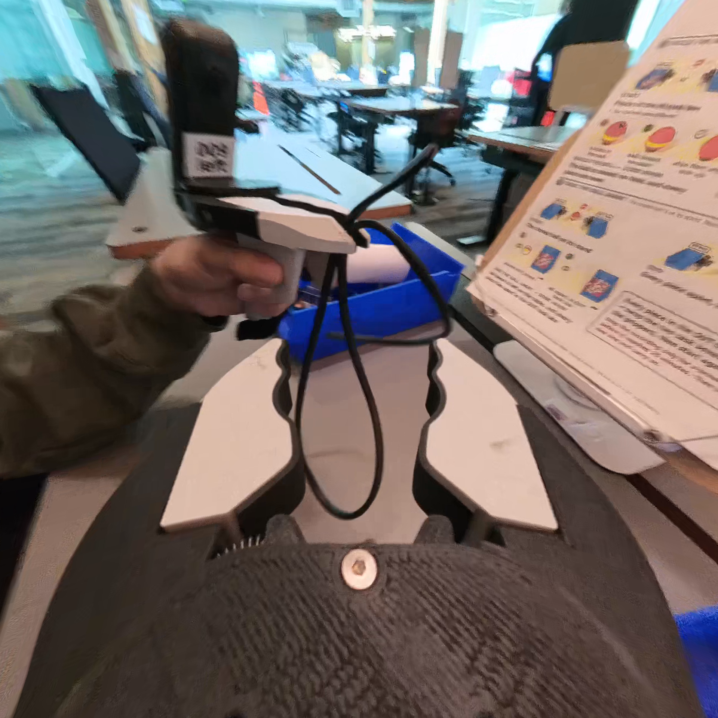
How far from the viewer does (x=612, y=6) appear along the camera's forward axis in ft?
3.87

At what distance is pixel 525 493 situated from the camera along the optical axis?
2.60 inches

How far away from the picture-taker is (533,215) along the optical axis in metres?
0.35

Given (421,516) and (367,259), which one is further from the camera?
(367,259)

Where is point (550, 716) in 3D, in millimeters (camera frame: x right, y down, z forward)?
(23, 44, 37)

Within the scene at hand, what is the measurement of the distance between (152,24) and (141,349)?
667.1 centimetres

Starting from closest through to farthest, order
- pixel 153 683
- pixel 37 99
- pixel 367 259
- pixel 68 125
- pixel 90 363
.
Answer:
pixel 153 683, pixel 90 363, pixel 367 259, pixel 37 99, pixel 68 125

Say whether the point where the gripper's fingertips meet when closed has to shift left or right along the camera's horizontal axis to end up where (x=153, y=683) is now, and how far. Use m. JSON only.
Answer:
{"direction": "left", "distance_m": 0.027}

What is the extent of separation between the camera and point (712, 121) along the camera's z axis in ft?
0.82

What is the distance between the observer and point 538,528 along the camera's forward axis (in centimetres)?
6.0

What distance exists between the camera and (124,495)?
65mm

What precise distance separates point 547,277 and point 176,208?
922 mm

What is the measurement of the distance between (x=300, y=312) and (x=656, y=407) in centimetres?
36.1

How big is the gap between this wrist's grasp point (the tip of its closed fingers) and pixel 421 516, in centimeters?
23.8

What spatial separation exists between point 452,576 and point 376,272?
54.1 cm

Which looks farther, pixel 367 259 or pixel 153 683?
pixel 367 259

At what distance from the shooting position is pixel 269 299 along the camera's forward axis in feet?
0.75

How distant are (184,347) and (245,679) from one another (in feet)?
0.99

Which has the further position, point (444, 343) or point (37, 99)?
point (37, 99)

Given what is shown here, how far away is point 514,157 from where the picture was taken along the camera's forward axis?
1.78 m

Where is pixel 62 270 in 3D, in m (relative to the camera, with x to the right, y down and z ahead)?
(-2.101, -0.626, 2.132)

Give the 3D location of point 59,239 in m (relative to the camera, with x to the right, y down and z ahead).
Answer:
(-2.490, -0.991, 2.506)

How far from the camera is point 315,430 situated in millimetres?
373

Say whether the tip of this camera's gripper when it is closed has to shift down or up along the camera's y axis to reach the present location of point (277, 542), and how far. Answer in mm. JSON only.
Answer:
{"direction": "down", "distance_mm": 42}

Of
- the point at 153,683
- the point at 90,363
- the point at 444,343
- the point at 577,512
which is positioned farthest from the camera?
the point at 90,363

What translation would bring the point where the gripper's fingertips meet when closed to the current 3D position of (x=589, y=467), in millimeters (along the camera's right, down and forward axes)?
(261, 130, 196)

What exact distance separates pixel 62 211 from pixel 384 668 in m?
4.46
